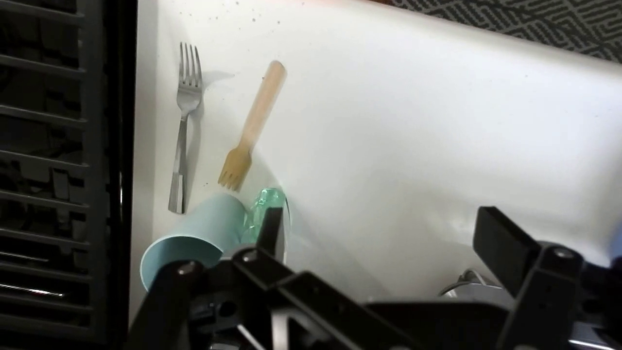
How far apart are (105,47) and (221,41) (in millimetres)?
113

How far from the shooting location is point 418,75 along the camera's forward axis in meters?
0.38

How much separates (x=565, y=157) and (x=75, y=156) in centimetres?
57.8

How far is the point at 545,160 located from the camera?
0.41m

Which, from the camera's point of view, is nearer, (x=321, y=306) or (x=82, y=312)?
(x=321, y=306)

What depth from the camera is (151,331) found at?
83 millimetres

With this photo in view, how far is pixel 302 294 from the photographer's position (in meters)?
0.09

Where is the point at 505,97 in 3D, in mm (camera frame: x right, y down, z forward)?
(210, -87, 390)

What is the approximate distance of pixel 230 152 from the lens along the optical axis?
0.42m

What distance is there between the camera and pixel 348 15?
1.189ft

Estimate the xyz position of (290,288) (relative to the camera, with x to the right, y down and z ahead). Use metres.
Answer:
(-0.006, 0.029, 0.091)

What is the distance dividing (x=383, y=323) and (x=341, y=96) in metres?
0.34

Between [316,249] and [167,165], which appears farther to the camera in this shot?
[316,249]

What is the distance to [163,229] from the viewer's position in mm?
461

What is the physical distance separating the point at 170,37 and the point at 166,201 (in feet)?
0.64

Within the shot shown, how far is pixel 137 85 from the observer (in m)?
0.39

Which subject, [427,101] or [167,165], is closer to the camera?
[427,101]

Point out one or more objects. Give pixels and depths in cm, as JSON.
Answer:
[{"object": "bottle", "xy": [268, 198], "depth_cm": 41.3}, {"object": "wooden fork", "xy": [254, 122], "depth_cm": 40.5}, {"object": "metal fork", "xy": [187, 104], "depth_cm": 39.3}]
